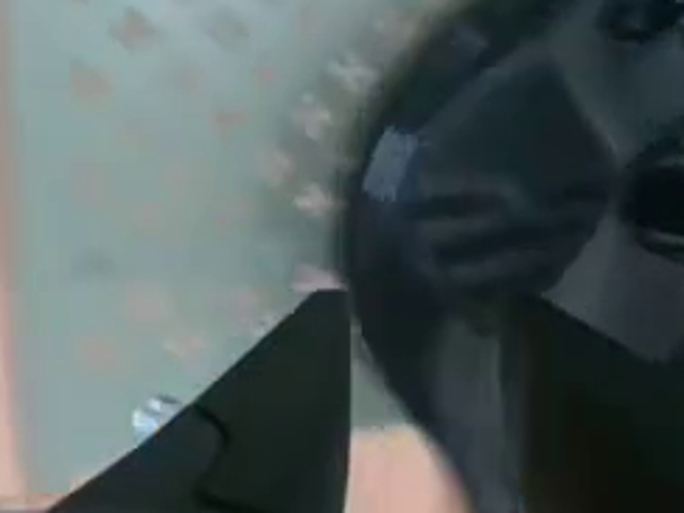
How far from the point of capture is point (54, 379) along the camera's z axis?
0.521ft

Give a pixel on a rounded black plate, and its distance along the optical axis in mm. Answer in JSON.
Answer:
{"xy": [564, 197], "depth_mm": 161}

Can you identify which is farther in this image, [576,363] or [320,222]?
[320,222]

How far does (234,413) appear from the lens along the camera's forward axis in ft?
0.244

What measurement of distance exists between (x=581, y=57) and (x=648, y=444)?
101 millimetres

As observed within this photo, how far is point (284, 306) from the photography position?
17.0 cm

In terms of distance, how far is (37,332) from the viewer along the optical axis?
0.156 metres

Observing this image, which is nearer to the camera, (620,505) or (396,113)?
(620,505)

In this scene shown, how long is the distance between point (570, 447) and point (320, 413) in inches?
0.93

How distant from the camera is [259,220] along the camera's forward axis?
165mm

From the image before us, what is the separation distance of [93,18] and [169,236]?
3.9cm

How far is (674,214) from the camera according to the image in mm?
170

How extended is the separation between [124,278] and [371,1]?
6.6 cm

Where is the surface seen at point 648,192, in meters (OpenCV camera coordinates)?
(0.057, -0.012, 0.167)

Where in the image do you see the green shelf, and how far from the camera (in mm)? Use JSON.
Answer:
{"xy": [281, 1], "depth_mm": 157}

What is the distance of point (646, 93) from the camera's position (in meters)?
0.163

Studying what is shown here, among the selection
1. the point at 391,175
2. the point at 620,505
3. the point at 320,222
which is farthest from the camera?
the point at 320,222

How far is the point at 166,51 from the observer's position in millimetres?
152

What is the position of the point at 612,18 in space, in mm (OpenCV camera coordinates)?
(48, -42, 157)
